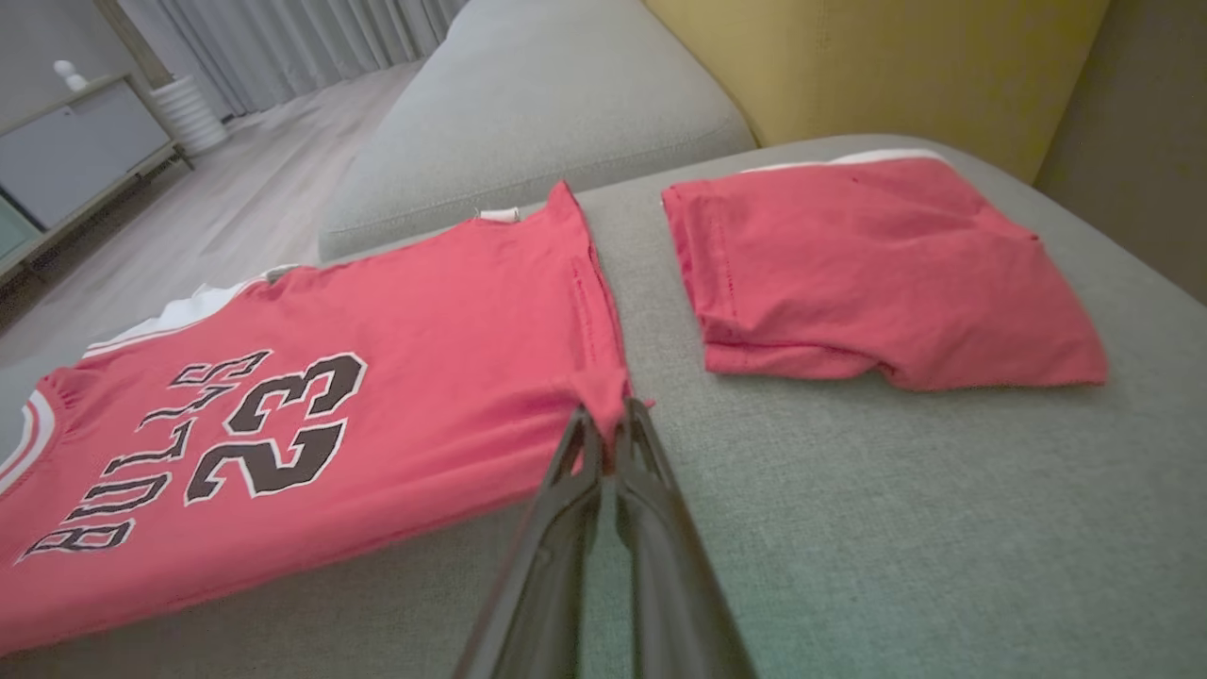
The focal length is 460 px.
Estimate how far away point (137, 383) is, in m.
0.286
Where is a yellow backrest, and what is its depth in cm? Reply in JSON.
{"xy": [953, 72], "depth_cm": 41.6}
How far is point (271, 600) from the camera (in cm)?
18.2
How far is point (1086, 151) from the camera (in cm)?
45.0
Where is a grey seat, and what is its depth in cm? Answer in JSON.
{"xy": [559, 92], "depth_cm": 59.2}
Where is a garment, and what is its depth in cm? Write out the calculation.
Location: (861, 270)
Edge pixels: (683, 279), (1053, 264)
Span in pixels = sqrt((1053 - 683)**2 + (279 - 264)**2) = 370 px
Actual span ~ 15.2 cm
Depth = focal length * actual span / span in pixels = 460 * 15.2 / 370 = 18.9 cm
